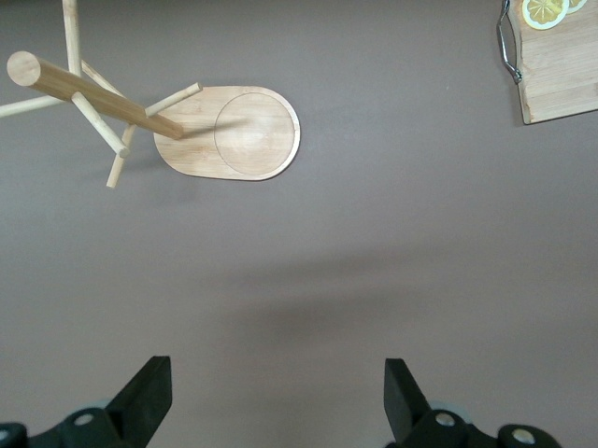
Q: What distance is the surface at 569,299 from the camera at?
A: 54.9 cm.
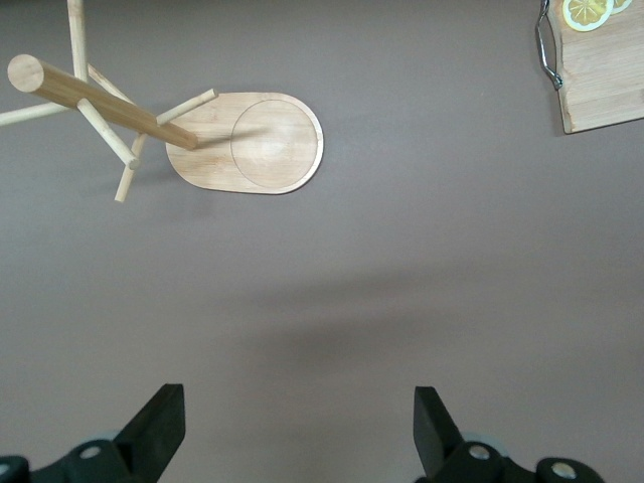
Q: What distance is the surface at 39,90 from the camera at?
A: 26.5 cm.
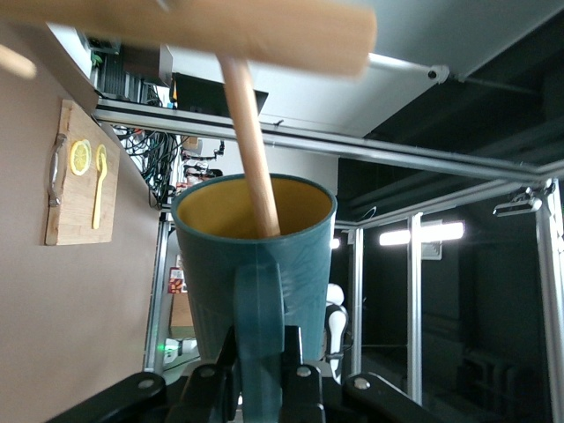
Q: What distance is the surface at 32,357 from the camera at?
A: 52.6 cm.
